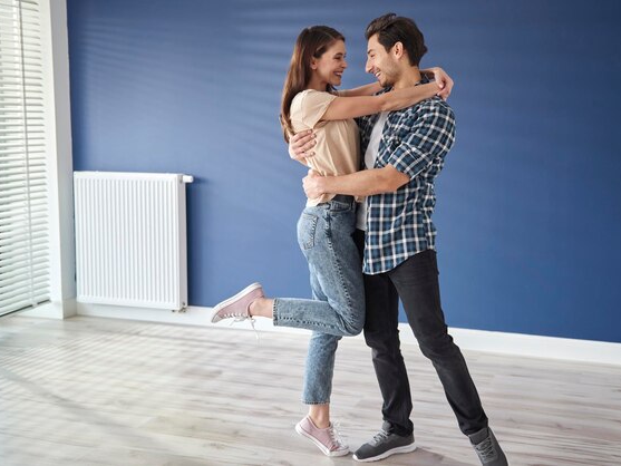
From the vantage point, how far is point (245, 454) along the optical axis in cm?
287

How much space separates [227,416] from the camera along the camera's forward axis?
324 centimetres

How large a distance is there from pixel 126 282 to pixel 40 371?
978 millimetres

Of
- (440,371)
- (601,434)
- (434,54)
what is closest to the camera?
(440,371)

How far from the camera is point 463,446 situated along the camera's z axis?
2968mm

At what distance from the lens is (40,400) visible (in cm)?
341

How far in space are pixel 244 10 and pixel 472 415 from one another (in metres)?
2.66

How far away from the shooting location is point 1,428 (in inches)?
122

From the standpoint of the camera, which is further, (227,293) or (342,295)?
(227,293)

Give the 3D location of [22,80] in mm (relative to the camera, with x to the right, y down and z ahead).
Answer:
(-1534, -812, 4486)

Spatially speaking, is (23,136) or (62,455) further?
(23,136)

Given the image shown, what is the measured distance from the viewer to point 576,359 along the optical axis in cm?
401

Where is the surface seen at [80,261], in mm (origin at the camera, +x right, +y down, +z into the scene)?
(-1314, 163, 4808)

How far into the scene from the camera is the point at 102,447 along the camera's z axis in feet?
9.58

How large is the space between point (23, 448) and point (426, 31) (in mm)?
2619

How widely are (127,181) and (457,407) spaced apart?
261cm

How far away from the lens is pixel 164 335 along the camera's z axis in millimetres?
4464

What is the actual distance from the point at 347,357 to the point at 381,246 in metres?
1.58

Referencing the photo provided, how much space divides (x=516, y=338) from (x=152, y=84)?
2.37 metres

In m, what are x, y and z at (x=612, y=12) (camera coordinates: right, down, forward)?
(1.38, -1.00, 3.80)

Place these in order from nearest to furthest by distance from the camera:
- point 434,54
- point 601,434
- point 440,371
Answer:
point 440,371 → point 601,434 → point 434,54

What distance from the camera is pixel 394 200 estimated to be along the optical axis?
2578 millimetres

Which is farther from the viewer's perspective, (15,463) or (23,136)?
(23,136)
